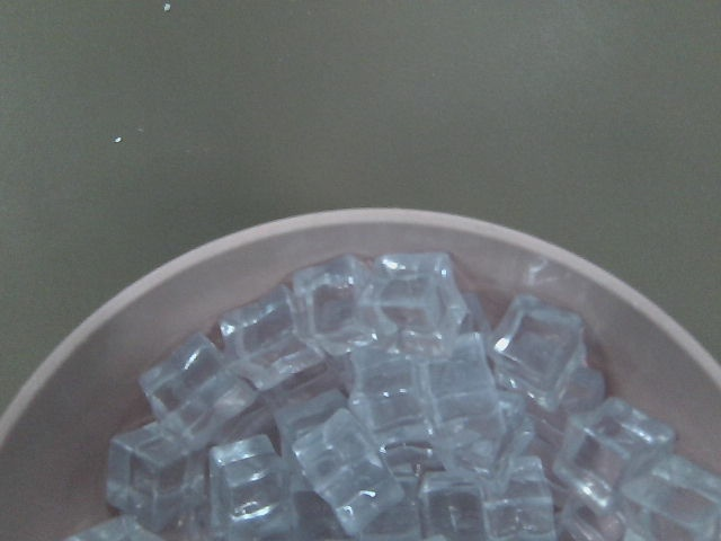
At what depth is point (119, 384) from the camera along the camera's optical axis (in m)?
0.143

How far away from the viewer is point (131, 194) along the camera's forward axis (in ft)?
0.746

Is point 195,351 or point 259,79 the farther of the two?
point 259,79

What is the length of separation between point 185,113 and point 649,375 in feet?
0.675

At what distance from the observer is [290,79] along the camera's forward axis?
0.763ft

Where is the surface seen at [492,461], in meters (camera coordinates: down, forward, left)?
(0.055, 0.153, -0.038)

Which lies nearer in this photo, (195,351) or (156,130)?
(195,351)

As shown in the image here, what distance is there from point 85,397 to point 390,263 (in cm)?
8.7

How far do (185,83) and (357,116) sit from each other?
0.078 meters

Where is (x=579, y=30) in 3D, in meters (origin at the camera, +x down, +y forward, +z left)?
(-0.109, 0.234, -0.098)

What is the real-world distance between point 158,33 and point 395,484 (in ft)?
0.702

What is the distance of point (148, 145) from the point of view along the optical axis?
0.753ft

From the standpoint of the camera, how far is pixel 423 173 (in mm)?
228

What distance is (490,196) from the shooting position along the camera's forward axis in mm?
226

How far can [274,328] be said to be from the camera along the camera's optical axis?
14.7 centimetres

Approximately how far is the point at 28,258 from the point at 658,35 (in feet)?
0.964

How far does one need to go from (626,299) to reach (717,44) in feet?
0.409

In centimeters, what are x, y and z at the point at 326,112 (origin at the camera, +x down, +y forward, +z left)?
(-7.1, 23.1, 1.5)

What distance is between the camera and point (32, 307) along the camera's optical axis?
0.729ft

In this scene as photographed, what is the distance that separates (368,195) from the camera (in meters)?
0.227

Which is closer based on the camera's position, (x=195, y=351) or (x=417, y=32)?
(x=195, y=351)
